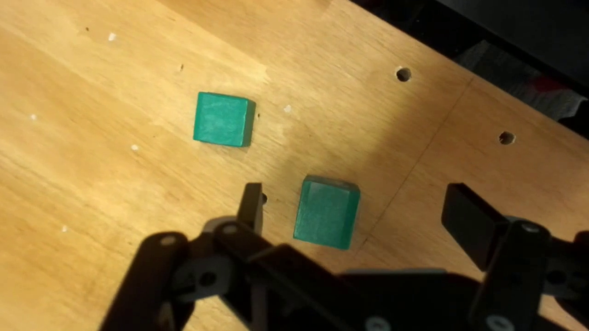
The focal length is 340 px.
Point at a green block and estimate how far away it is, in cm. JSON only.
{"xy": [326, 212], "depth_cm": 21.6}
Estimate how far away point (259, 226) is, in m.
0.139
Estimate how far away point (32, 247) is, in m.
0.270
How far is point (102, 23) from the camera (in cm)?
24.9
